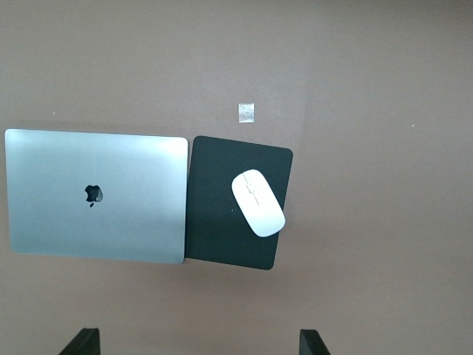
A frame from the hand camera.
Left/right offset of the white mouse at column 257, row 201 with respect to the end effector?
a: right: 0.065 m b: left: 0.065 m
a: right: 0.065 m
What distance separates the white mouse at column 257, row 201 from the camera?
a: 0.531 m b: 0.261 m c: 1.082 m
a: 0.531 m
